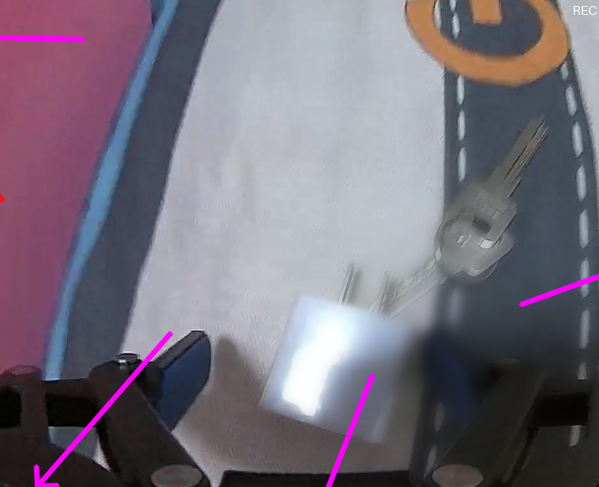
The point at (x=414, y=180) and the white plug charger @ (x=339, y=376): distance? ~0.083 metres
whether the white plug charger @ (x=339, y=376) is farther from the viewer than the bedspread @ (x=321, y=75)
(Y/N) N
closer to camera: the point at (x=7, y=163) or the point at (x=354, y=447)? the point at (x=354, y=447)
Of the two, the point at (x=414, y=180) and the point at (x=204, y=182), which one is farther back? the point at (x=204, y=182)
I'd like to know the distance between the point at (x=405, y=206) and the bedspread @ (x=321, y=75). ~0.075 metres
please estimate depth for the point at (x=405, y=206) ~0.172 metres
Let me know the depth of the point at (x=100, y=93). ~0.231 metres
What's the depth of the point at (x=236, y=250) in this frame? ~0.185 metres
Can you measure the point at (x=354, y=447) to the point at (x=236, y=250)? ~0.086 metres
